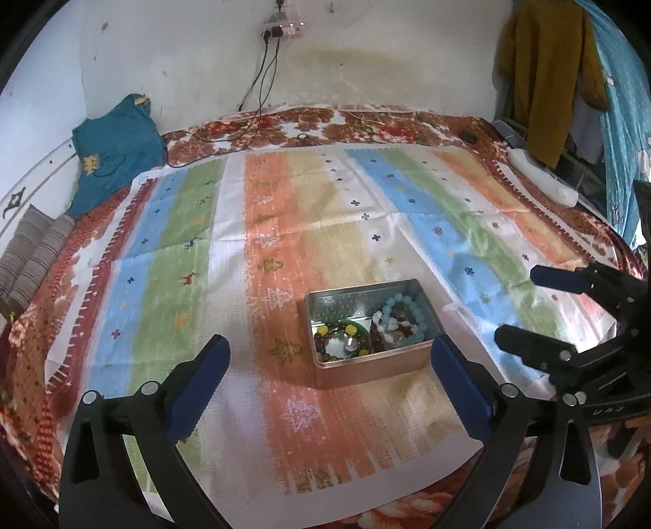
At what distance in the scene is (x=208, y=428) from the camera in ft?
0.67

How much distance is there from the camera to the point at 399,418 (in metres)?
0.23

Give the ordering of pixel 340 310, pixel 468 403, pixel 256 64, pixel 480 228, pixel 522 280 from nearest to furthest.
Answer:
pixel 468 403 < pixel 340 310 < pixel 522 280 < pixel 480 228 < pixel 256 64

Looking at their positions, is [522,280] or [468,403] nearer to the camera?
[468,403]

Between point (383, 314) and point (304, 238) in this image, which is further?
point (304, 238)

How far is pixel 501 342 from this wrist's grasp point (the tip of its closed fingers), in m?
0.10

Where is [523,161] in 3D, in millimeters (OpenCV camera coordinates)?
(847, -467, 776)

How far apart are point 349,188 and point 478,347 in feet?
1.42

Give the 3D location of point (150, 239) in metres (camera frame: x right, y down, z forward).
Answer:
(-0.374, -0.060, 0.421)

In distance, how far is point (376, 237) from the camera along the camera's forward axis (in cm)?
44.7

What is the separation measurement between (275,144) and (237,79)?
15.92 inches

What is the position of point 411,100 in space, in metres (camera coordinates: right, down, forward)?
(0.391, -0.801, 0.953)

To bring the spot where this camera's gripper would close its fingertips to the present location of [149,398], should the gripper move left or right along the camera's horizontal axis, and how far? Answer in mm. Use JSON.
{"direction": "left", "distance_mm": 60}

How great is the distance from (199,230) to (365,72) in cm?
96.2

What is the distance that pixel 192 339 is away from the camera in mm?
284

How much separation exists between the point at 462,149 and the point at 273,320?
984 millimetres

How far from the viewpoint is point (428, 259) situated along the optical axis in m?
0.41

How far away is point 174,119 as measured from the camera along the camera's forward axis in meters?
0.79

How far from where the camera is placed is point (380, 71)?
2.743 ft

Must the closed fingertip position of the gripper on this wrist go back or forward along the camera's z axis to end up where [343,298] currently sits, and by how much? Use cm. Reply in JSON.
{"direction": "forward", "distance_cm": 16.3}

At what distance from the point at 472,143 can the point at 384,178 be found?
2.166ft

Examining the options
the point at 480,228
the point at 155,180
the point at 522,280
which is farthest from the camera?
the point at 155,180

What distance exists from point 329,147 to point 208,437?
31.85 inches

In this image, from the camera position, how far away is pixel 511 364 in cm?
26.5

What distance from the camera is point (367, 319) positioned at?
0.33m

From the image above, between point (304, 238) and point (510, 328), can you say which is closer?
point (510, 328)

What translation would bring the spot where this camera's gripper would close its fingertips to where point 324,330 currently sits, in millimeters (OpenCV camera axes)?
(-7, 41, 171)
